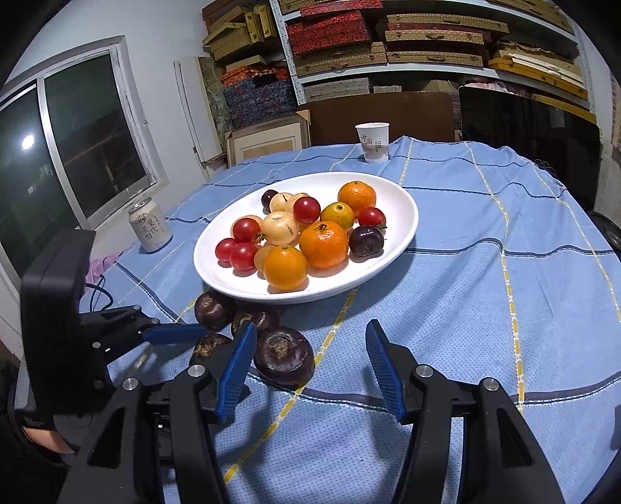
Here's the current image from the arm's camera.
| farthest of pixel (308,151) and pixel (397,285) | pixel (308,151) |
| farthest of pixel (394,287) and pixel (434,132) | pixel (434,132) |
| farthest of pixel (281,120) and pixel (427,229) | pixel (281,120) |
